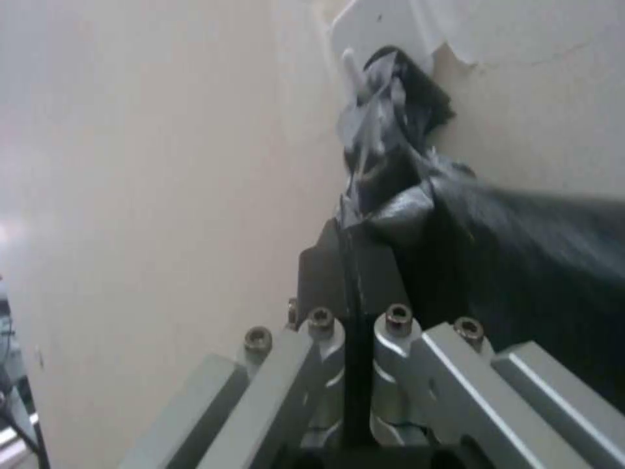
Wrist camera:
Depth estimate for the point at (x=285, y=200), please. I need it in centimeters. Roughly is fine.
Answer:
24 centimeters.
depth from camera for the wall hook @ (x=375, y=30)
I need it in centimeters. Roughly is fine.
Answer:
17 centimeters.
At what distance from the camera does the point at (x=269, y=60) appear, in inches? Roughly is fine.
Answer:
9 inches.
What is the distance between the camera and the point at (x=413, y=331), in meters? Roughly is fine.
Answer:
0.10 meters.
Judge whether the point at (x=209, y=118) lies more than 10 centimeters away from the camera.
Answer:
Yep.
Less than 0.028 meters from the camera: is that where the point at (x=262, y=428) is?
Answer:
Nope.
